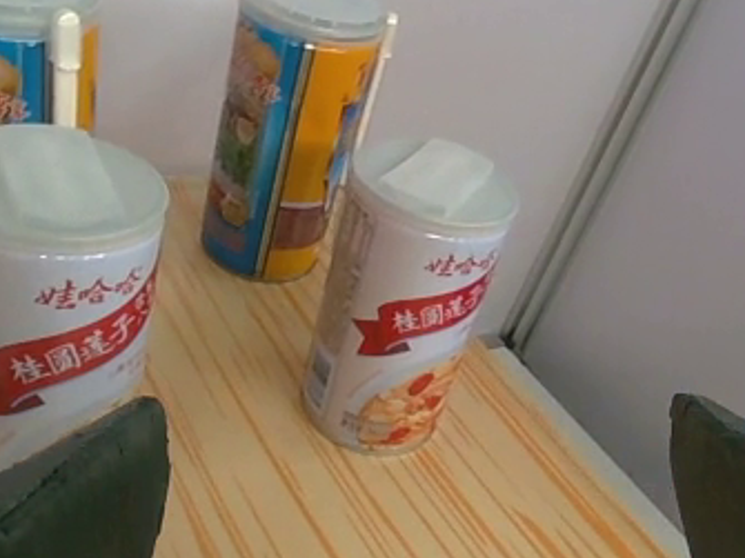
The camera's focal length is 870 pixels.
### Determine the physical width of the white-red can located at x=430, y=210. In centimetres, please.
6 cm

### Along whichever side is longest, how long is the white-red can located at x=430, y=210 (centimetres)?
13 cm

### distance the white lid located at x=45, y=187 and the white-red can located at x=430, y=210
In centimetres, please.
13 cm

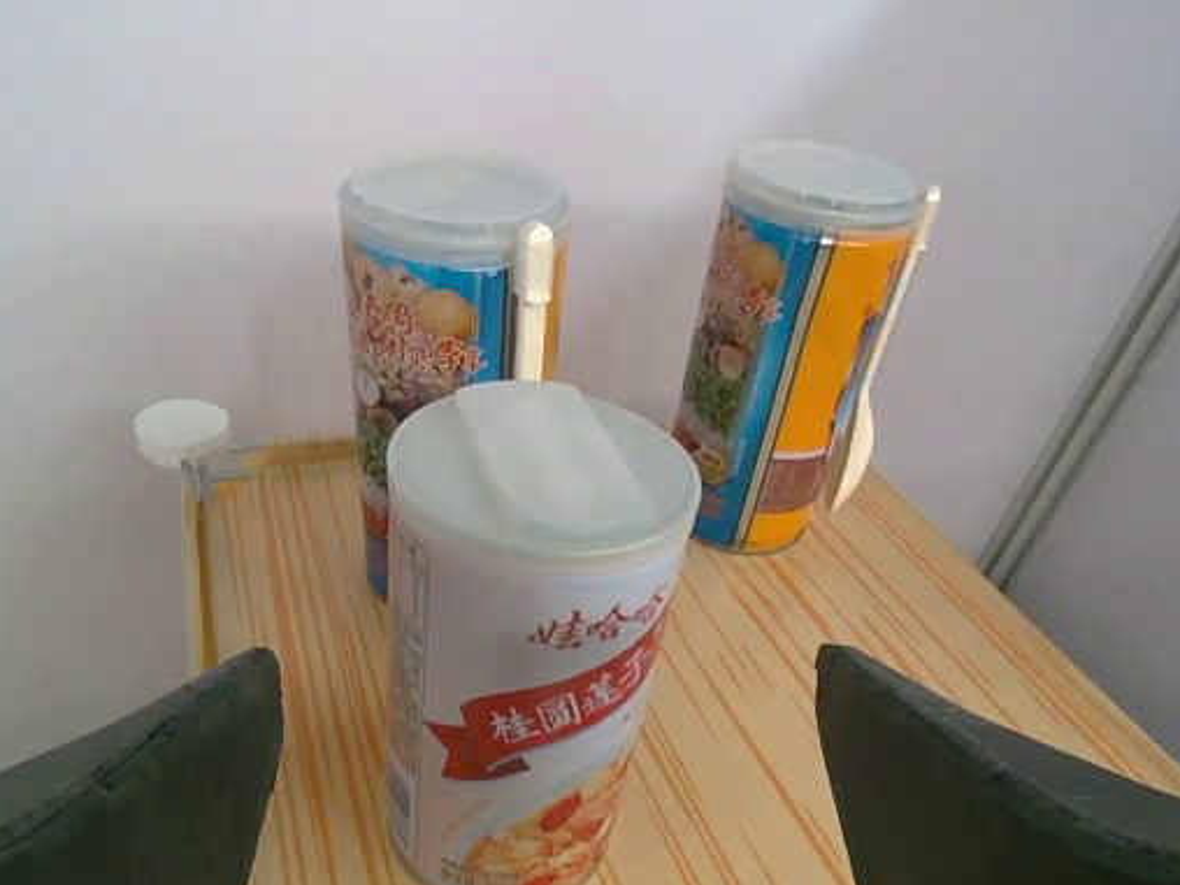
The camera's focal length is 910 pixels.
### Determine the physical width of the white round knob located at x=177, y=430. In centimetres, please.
3 cm

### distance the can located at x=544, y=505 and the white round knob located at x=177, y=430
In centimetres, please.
23 cm

